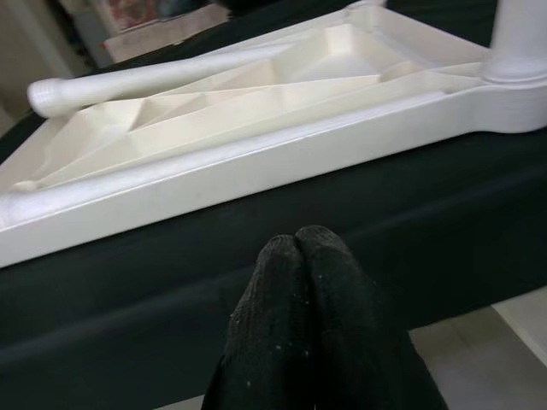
Question: depth check: point 179,264 beyond point 417,39? Return a boolean.
Answer: False

Question: So how far away from us is point 227,191 in this picture? Answer in a sentence.
Answer: Seen from the camera, point 227,191 lies at a depth of 9.5 in.

Question: Is point 214,94 further away from the camera than point 140,258? Return a boolean.
Answer: True

